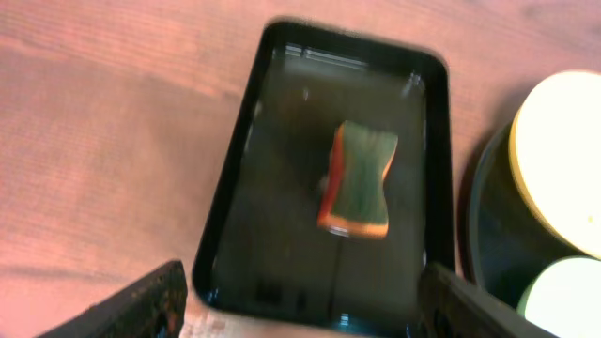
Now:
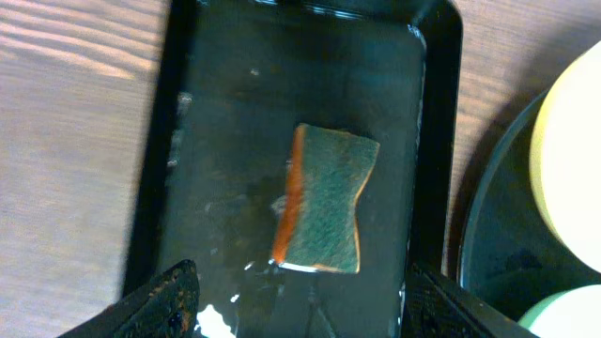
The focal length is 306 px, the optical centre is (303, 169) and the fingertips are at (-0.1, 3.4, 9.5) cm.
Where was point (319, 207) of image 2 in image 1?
[356, 178]
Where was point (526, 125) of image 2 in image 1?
[502, 139]
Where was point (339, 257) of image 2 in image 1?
[372, 216]
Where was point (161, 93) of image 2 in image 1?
[245, 101]
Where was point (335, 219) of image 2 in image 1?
[368, 189]
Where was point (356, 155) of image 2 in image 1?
[381, 142]
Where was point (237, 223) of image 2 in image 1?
[291, 196]
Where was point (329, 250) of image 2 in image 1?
[364, 211]
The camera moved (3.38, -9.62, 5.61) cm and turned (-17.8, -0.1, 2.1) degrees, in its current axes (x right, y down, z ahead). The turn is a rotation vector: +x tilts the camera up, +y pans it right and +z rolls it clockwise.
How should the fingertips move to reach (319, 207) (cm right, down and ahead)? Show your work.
Same point in image 1: (356, 178)
Lens distortion: small
Corrected for the turn = (356, 178) rotated by (17.8, 0.1, -2.1) degrees = (357, 79)
Shift in y = 79 - 207 = -128 px
Pixels from centre = 79 - 169 = -90 px
Depth = (focal length × move down - pixels from centre × move ahead) / shift = (306 × (-9.62) - (-90) × 5.61) / (-128) = (-2943.72 - (-504.9)) / (-128) = -2438.82 / (-128) = 19.1 cm
Right of the camera = (x - centre x) × depth / focal length = (319 - 303) × 19.1 / 306 = 1.0 cm
Down from the camera = (y - centre y) × depth / focal length = (207 - 169) × 19.1 / 306 = 2.4 cm
Offset = (right, down, depth) - fingertips = (1.0, 2.4, 19.1) - (-0.1, 3.4, 9.5) = (1.1, -1.0, 9.6) cm
Between the fingers? no
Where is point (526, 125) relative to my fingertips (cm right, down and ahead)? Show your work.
Same point in image 1: (502, 139)
Lens distortion: small
Corrected for the turn = (502, 139) rotated by (17.8, 0.1, -2.1) degrees = (517, 28)
Shift in y = 28 - 125 = -97 px
Pixels from centre = 28 - 169 = -141 px
Depth = (focal length × move down - pixels from centre × move ahead) / shift = (306 × (-9.62) - (-141) × 5.61) / (-97) = (-2943.72 - (-791.01)) / (-97) = -2152.71 / (-97) = 22.2 cm
Right of the camera ≈ 16.4 cm
Down from the camera ≈ -3.2 cm
Offset = (right, down, depth) - fingertips = (16.4, -3.2, 22.2) - (-0.1, 3.4, 9.5) = (16.5, -6.6, 12.7) cm
Between the fingers? no
